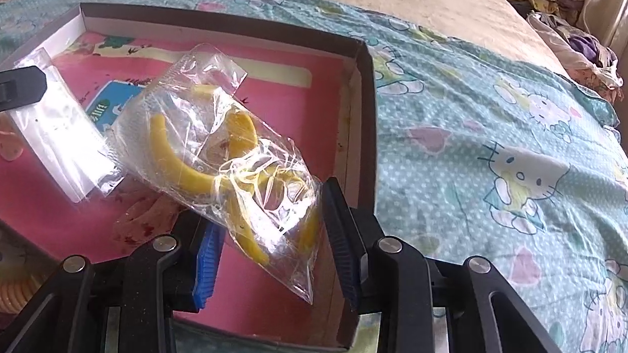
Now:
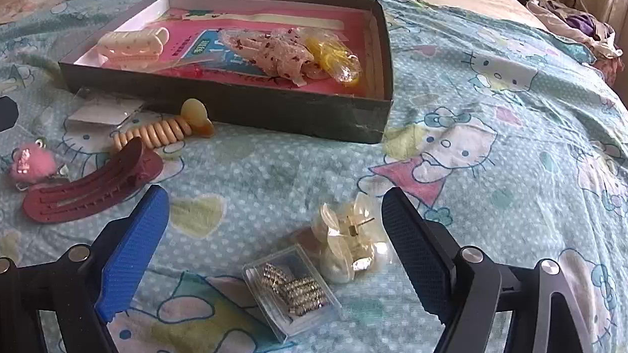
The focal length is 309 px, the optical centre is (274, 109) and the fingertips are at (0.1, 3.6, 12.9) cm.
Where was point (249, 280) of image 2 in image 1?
out of view
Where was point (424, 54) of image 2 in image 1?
[427, 150]
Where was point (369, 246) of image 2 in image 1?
out of view
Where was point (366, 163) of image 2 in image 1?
out of view
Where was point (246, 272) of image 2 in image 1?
out of view
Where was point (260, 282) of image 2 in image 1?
out of view
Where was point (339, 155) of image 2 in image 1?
out of view
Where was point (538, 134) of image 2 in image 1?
[556, 289]
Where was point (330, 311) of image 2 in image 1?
out of view
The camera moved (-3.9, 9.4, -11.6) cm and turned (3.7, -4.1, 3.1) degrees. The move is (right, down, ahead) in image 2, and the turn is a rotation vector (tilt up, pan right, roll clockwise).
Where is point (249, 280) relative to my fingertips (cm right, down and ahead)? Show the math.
Same point in image 1: out of view, so can't triangulate
Depth by eye ≈ 13.2 cm
Right of the camera ≈ -1.2 cm
Down from the camera ≈ 8.2 cm
From the fingertips = (right, down, depth) − fingertips = (-1.2, 8.2, 13.2) − (0.1, 3.6, 12.9) = (-1.3, 4.6, 0.3) cm
Between the fingers? no
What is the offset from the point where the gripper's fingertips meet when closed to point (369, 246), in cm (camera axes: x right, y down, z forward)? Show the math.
Same point in image 1: out of view, so can't triangulate
Depth by eye ≈ 13.9 cm
Right of the camera ≈ 4.7 cm
Down from the camera ≈ 6.9 cm
From the fingertips = (right, down, depth) − fingertips = (4.7, 6.9, 13.9) − (0.1, 3.6, 12.9) = (4.6, 3.3, 1.0) cm
Between the fingers? no
